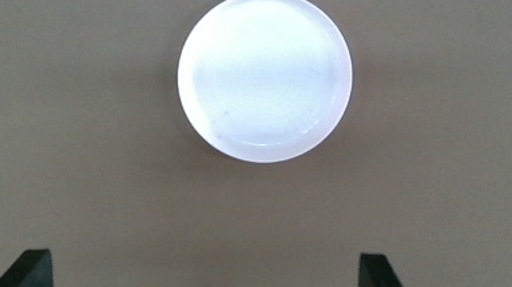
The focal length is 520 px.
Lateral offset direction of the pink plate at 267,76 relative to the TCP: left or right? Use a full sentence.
Relative to my fingers, the pink plate at 267,76 is on my right.
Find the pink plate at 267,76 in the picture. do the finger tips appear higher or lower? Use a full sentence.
The finger tips are lower in the picture.
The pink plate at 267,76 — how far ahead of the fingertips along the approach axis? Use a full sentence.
Depth-wise, along the approach, the pink plate at 267,76 lies in front of the fingers by 408 millimetres.
